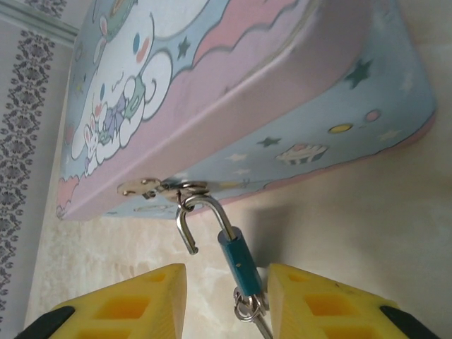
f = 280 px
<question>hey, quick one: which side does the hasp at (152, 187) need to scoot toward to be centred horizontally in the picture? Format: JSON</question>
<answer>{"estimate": "right"}</answer>
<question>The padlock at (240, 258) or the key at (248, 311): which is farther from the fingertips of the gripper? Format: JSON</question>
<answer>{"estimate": "key"}</answer>
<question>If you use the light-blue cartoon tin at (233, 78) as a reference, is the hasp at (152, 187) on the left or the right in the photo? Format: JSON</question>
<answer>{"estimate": "left"}</answer>
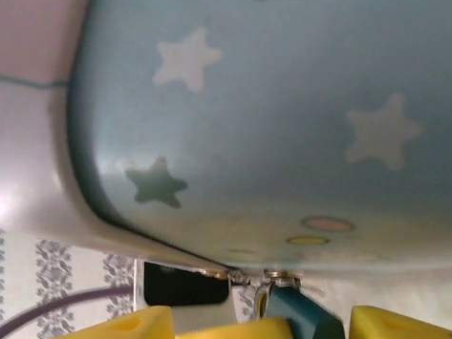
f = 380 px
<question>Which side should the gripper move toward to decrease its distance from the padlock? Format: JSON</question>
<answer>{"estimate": "right"}</answer>
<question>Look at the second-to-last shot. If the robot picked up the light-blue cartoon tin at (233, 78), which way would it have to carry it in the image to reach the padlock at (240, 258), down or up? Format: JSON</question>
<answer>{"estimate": "down"}</answer>
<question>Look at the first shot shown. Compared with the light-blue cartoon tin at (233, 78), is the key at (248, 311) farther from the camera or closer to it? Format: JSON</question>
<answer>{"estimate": "farther"}</answer>
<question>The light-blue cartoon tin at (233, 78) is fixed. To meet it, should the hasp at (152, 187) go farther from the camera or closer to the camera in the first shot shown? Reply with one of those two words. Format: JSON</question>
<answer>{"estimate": "closer"}</answer>
